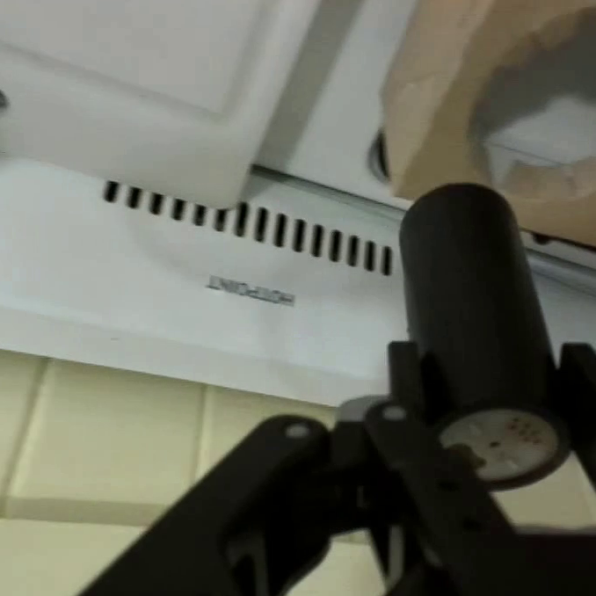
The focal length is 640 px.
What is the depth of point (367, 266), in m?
0.365
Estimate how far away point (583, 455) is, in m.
0.147
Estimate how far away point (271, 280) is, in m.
0.337
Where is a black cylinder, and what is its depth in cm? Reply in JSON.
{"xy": [475, 319], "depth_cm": 16.5}
